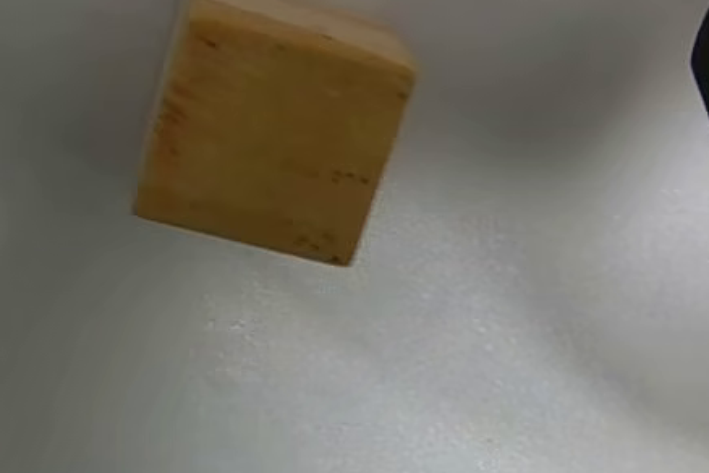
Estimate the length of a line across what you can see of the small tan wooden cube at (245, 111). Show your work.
Real size ≈ 2.6 cm
Opposite edges: (159, 90), (392, 148)
Size in the image = √((392 − 159)² + (148 − 90)²) = 240 px
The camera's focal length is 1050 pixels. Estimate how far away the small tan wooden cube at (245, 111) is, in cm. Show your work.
Distance from the camera = focal length × real size ÷ size in the image = 1050 × 2.6 ÷ 240 = 11.4 cm
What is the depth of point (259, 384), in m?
0.148
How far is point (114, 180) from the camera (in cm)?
14.0
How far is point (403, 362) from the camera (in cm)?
14.8
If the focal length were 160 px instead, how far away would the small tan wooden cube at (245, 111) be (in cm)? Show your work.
Distance from the camera = focal length × real size ÷ size in the image = 160 × 2.6 ÷ 240 = 1.7 cm
